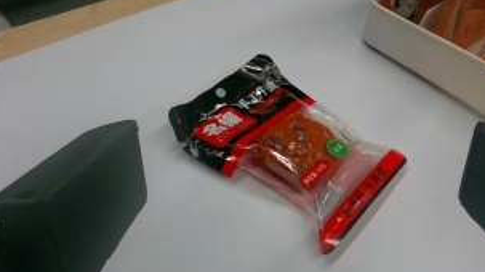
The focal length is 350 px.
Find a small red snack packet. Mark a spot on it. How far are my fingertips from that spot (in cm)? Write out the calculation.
Where the fingertips would meet: at (296, 137), depth ≈ 10.8 cm
Small red snack packet: at (255, 127), depth ≈ 25.9 cm
Ahead = object depth - fingertip depth = 25.9 - 10.8 = 15.1 cm
Right of the fingertips ≈ -2.4 cm
Down from the fingertips ≈ -1.4 cm
Total distance = √(ahead² + right² + down²) = √(15.1² + (-2.4)² + (-1.4)²) = 15.4 cm
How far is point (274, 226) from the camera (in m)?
0.228
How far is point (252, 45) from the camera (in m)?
0.352
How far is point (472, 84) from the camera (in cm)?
30.7
